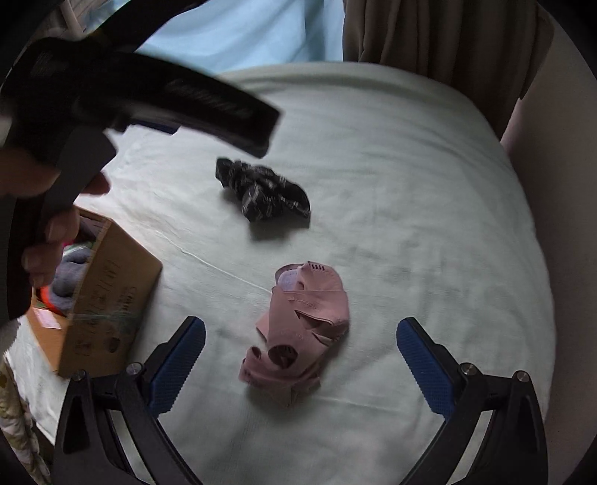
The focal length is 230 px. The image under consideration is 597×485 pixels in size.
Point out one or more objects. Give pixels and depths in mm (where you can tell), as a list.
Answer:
- cardboard box (101, 299)
- pink garment (302, 328): 153 mm
- wall (560, 149)

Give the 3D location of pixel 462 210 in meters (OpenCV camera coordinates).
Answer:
(0.203, -0.054, 0.227)

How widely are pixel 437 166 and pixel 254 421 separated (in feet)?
1.21

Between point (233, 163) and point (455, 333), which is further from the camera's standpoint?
point (233, 163)

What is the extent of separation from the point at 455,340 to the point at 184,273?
0.928 ft

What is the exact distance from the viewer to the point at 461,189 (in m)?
0.24

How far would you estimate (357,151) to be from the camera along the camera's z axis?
0.28 meters

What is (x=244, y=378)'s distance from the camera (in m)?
0.15

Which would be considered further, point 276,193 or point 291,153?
point 291,153

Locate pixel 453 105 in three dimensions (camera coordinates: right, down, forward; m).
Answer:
(0.325, -0.309, 0.318)

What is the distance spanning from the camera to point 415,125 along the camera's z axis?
0.30 metres

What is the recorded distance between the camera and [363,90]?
0.36 meters

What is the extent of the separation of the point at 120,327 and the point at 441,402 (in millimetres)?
271

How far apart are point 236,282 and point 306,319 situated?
0.09 metres

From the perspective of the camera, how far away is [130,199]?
29.7 centimetres

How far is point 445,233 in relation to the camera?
0.21 m

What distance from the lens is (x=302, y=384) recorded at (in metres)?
0.16
